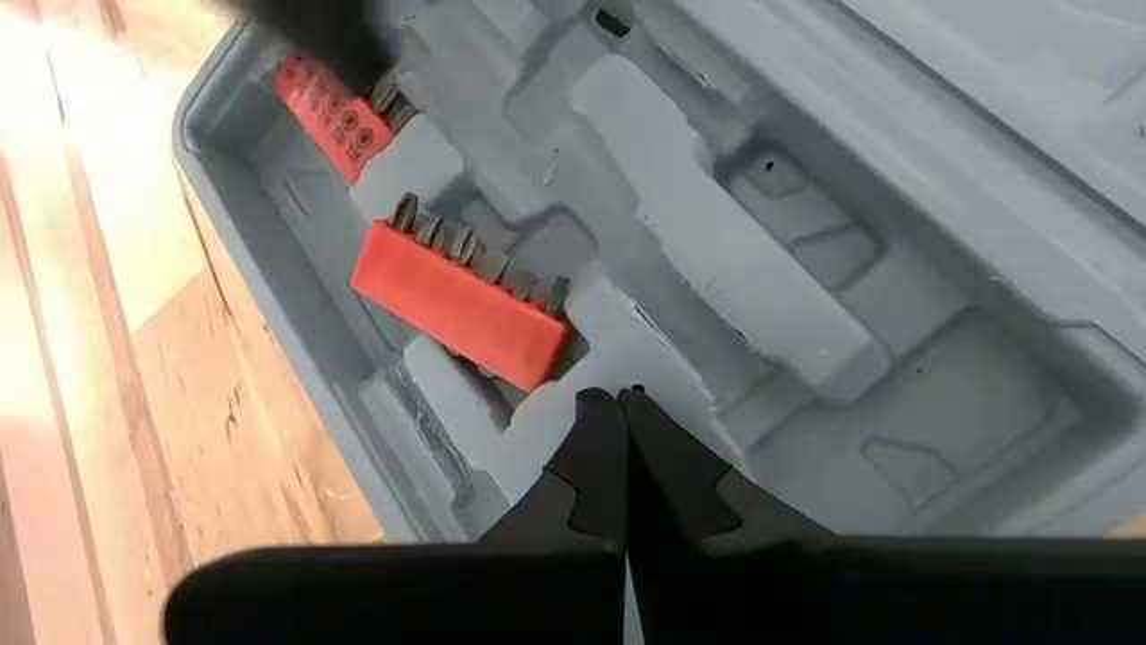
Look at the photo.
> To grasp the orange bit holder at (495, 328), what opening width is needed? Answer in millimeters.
About 17 mm.
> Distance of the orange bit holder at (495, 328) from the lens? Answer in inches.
Depth: 4.7 in.
